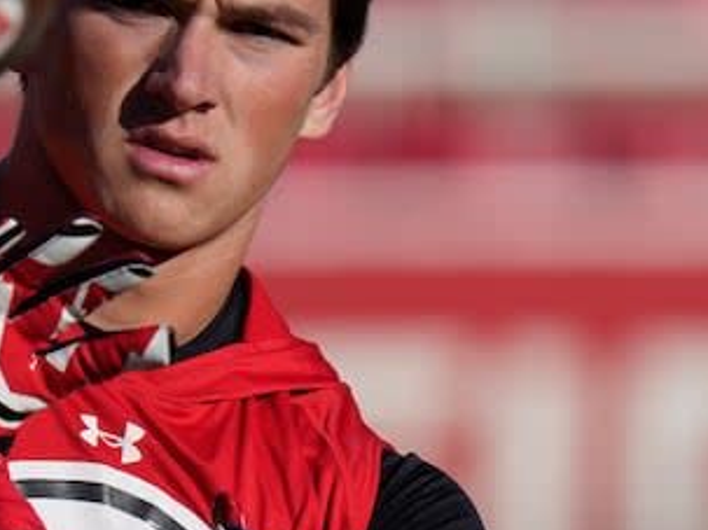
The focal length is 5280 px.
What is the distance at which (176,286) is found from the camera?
597 centimetres

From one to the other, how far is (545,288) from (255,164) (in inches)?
372

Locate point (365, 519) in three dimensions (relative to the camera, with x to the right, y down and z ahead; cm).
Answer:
(1, 29, 591)

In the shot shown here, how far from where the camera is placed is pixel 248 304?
6169mm

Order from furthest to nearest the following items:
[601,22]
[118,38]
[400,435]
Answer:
[601,22] → [400,435] → [118,38]

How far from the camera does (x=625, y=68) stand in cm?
1804

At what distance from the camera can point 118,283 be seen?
448 cm

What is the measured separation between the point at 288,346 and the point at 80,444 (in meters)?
0.55

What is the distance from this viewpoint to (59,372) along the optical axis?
4.44 m

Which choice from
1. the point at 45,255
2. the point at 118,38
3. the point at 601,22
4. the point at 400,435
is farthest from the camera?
the point at 601,22

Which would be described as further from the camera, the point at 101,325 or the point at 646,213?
the point at 646,213

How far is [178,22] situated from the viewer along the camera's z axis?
5.70m

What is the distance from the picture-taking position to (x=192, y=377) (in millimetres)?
5819

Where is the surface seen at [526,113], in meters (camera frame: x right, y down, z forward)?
(0.59, -0.52, 18.12)

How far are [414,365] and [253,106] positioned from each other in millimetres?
9416

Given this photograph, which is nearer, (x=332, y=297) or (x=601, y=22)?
(x=332, y=297)

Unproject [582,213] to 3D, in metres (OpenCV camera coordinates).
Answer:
(0.66, -0.15, 15.36)

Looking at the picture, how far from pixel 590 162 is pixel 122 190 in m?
12.1

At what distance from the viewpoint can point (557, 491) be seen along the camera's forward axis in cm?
1519

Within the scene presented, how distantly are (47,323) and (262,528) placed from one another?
1288mm

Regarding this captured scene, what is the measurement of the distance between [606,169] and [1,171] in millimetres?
11199

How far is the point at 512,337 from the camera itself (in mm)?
15177

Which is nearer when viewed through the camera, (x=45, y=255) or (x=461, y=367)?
(x=45, y=255)
